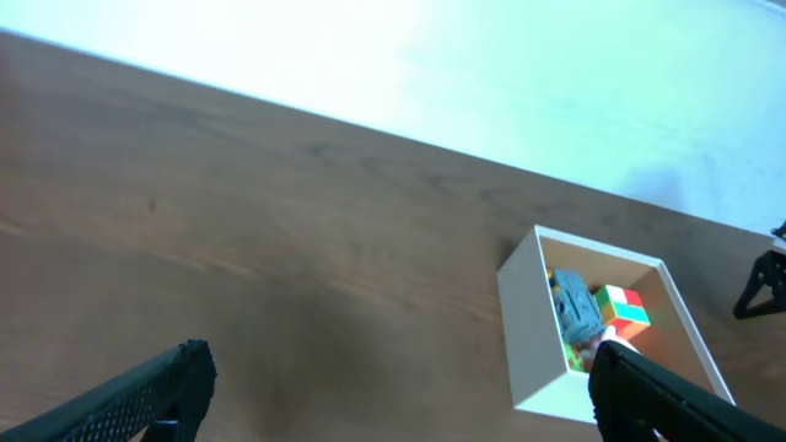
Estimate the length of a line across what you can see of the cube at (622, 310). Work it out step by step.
Real size ~ 6.7 cm
Edges: (613, 286), (632, 337)
Size in the image = sqrt((632 - 613)**2 + (337 - 286)**2) = 54 px
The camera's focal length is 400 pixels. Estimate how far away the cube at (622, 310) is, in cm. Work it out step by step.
Distance = focal length * real size / size in the image = 400 * 6.7 / 54 = 49.6 cm
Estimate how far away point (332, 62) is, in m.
0.61
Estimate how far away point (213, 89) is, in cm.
65.2
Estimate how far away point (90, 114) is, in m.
0.54
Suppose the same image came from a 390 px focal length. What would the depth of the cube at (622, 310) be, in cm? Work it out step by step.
Distance = focal length * real size / size in the image = 390 * 6.7 / 54 = 48.4 cm
